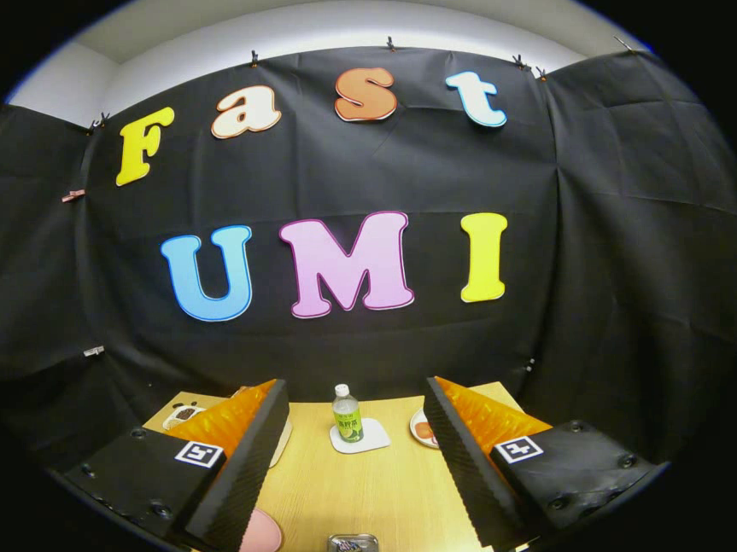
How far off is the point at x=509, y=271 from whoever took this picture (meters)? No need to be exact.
about 0.83 m

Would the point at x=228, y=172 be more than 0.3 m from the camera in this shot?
yes

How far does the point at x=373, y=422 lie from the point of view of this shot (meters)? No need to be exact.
about 0.66 m

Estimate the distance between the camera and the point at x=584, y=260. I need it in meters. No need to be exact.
about 0.75 m

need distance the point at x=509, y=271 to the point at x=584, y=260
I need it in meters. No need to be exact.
about 0.30 m

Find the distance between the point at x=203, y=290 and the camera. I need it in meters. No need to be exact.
about 0.77 m

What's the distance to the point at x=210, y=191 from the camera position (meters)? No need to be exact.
about 0.73 m

